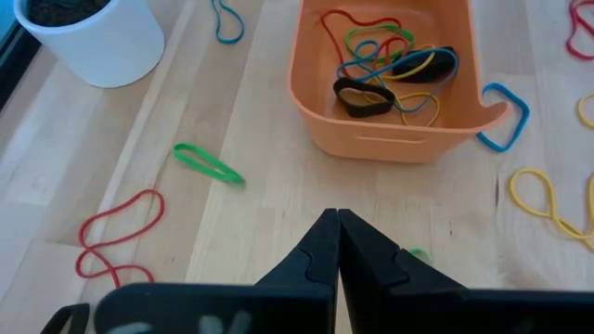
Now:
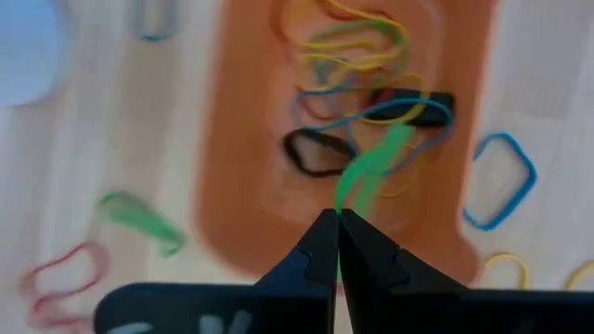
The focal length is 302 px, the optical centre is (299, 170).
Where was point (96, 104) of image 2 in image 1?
[178, 83]
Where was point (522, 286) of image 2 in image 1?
[549, 194]
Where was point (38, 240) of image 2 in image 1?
[102, 190]
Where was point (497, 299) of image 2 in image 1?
on the gripper
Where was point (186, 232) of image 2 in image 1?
[245, 173]
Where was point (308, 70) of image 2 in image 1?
[346, 51]
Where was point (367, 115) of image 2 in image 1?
[393, 67]
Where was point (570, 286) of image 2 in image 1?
[589, 192]
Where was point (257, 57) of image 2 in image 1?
[307, 45]
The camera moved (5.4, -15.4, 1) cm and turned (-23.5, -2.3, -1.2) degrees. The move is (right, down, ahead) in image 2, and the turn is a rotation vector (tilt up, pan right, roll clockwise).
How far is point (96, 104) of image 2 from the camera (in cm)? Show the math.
Match in image 1: (178, 83)
Lens distortion: small
Corrected for the turn = (178, 83) rotated by (23.5, 2.3, 1.2) degrees = (168, -80)
Disparity in y = -80 − 104 = -184 px
Pixels from centre = -80 − 170 = -250 px
Depth = (focal length × move down − pixels from centre × move ahead) / disparity = (302 × (-15.4) − (-250) × 1) / (-184) = (-4650.8 − (-250)) / (-184) = -4400.8 / (-184) = 23.9 cm
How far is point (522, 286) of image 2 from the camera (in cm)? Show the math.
Match in image 1: (549, 194)
Lens distortion: small
Corrected for the turn = (549, 194) rotated by (23.5, 2.3, 1.2) degrees = (585, 71)
Disparity in y = 71 − 286 = -215 px
Pixels from centre = 71 − 170 = -99 px
Depth = (focal length × move down − pixels from centre × move ahead) / disparity = (302 × (-15.4) − (-99) × 1) / (-215) = (-4650.8 − (-99)) / (-215) = -4551.8 / (-215) = 21.2 cm
